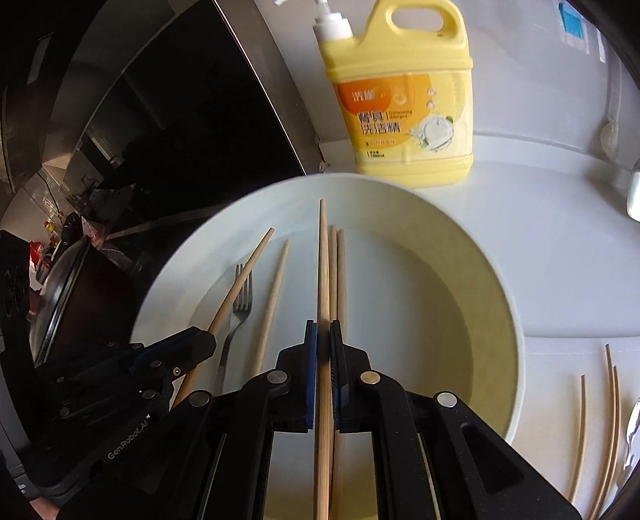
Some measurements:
what is the distance from camera to pixel <364, 308> minus the distance to pixel <483, 375>
Report lengths in cm. Answer in a sentence. The offset in depth of pixel <364, 308> relative to pixel <483, 375> is 6.8 centimeters.
From the camera's viewpoint, is the basin @ <500, 287> closer in than pixel <462, 356>? Yep
So how far away from us is pixel <322, 464> in this picture? Report lengths in cm. Answer in a sentence. Pixel <322, 464> is at a depth of 8.2 centimeters.
Would pixel <254, 132> be farther from the viewpoint than pixel <259, 336>? Yep
